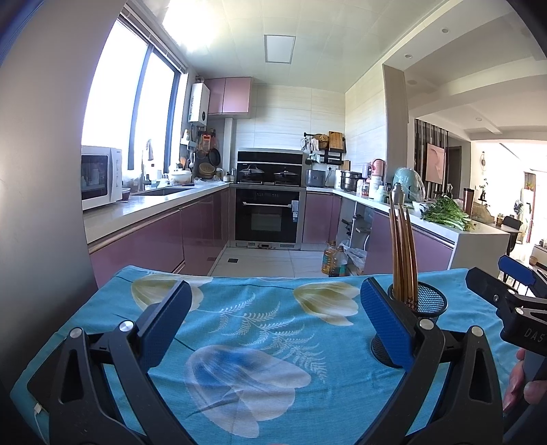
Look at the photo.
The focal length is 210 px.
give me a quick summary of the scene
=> A kitchen with purple cabinets and a built-in oven, seen past black gripper fingers with blue tips over a table where wooden sticks stand in a black mesh holder.
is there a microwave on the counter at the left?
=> Yes, a white microwave sits on the left counter.
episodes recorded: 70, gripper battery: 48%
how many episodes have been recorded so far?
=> 70 episodes
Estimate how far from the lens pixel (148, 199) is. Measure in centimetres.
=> Its depth is about 95.7 cm.
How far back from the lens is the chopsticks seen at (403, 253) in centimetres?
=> Roughly 25.8 cm.
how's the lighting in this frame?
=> Bright, with the windows blown out
